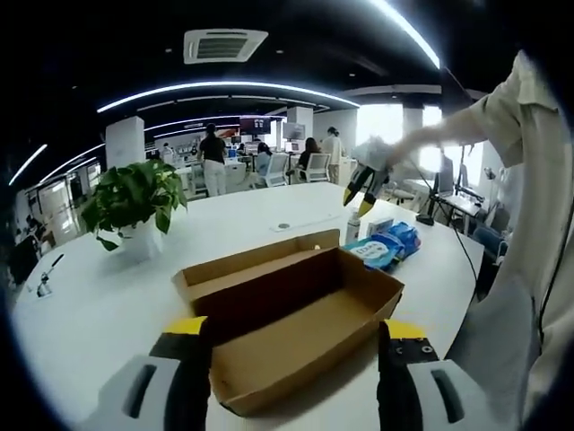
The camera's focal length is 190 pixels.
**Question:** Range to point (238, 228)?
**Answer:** The range from the camera to point (238, 228) is 2.1ft.

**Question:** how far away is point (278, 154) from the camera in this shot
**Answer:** From the viewpoint of this photo, point (278, 154) is 8.6ft away.

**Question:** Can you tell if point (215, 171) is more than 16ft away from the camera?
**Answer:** nope

